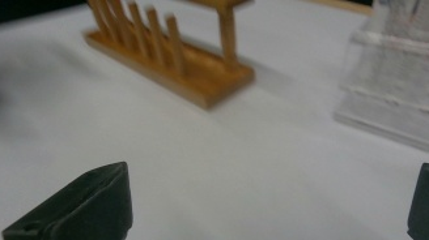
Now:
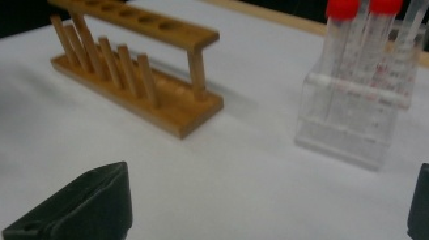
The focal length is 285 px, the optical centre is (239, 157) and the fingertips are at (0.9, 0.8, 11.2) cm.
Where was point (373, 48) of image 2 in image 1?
out of view
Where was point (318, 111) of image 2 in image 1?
[364, 79]
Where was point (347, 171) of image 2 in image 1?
[394, 151]
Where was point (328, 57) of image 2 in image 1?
[378, 17]
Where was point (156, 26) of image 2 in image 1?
out of view
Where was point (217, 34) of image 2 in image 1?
out of view
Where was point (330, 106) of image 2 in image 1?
[379, 72]
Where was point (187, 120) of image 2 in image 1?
[215, 90]
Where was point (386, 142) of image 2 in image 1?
out of view
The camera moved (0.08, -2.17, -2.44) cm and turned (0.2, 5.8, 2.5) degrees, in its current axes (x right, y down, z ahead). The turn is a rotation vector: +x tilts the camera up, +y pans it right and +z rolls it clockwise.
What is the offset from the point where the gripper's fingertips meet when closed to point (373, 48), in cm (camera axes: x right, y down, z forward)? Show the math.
In image 1: out of view, so can't triangulate
Estimated depth ≈ 22.2 cm
Right of the camera = (x - centre x) * depth / focal length = (373 - 239) * 22.2 / 285 = 10.4 cm
Down from the camera = (y - centre y) * depth / focal length = (48 - 157) * 22.2 / 285 = -8.5 cm
From the fingertips = (right, down, depth) - fingertips = (10.4, -8.5, 22.2) - (0.9, 0.8, 11.2) = (9.5, -9.3, 11.0) cm
Is that point where the fingertips would close? no
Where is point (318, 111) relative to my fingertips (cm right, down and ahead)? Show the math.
In image 1: (364, 79)
Lens distortion: small
With the camera's turn undone = (364, 79) rotated by (-0.2, -5.8, -2.5) degrees = (328, 78)
Disparity in y = 78 - 111 = -33 px
Pixels from centre = 78 - 157 = -79 px
Depth = (focal length * move down - pixels from centre * move ahead) / disparity = (285 * (-2.17) - (-79) * (-2.44)) / (-33) = (-618.45 - 192.76) / (-33) = -811.21 / (-33) = 24.6 cm
Right of the camera = (x - centre x) * depth / focal length = (318 - 239) * 24.6 / 285 = 6.8 cm
Down from the camera = (y - centre y) * depth / focal length = (111 - 157) * 24.6 / 285 = -4.0 cm
From the fingertips = (right, down, depth) - fingertips = (6.8, -4.0, 24.6) - (0.9, 0.8, 11.2) = (5.9, -4.8, 13.4) cm
Is that point where the fingertips would close? no
